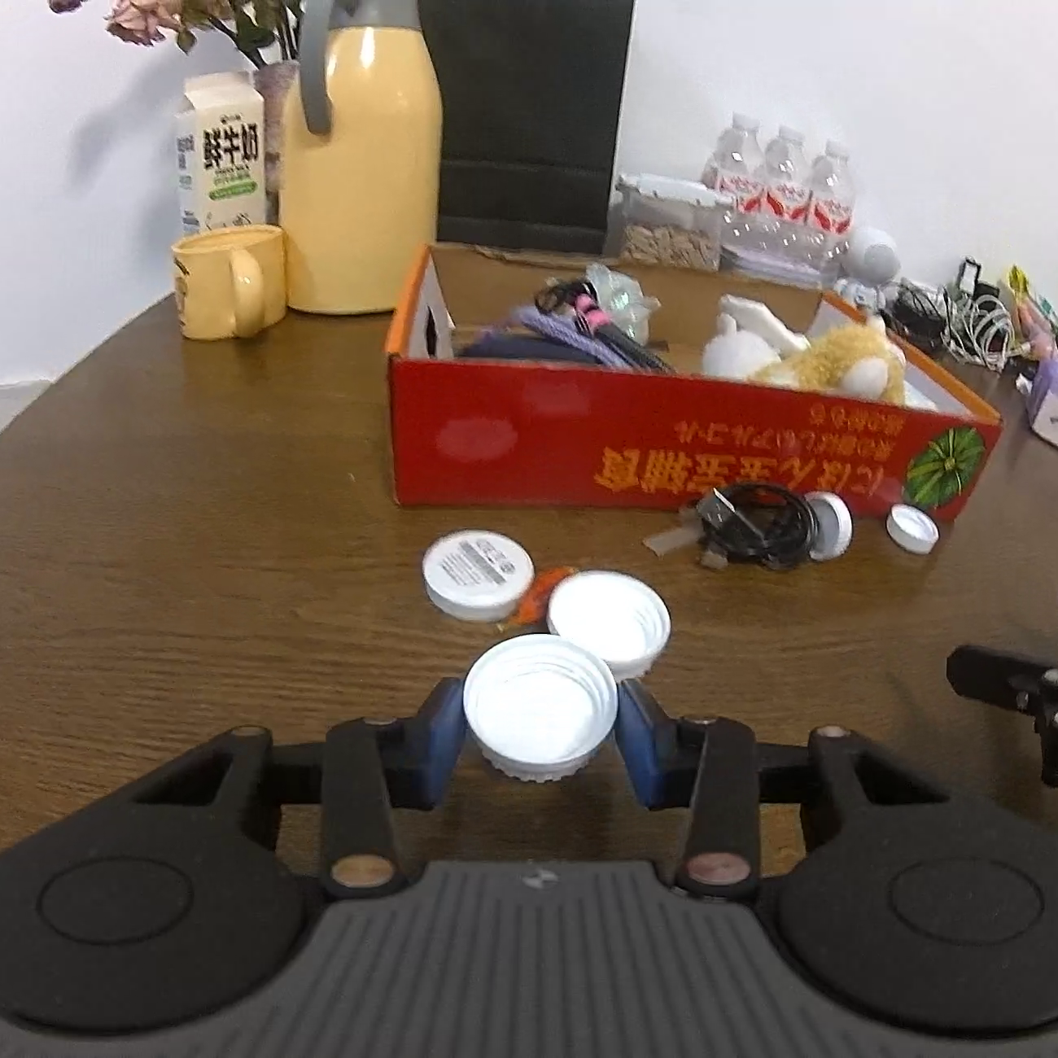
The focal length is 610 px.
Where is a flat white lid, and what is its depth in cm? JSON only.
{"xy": [476, 572], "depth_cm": 22.2}
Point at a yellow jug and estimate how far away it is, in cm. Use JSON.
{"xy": [360, 163], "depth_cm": 38.6}
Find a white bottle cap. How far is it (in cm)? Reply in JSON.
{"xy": [541, 717], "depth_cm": 13.9}
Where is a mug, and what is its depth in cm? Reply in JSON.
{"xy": [226, 281], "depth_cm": 38.2}
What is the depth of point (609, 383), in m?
0.231
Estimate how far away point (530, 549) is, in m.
0.250
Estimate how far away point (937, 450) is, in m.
0.271
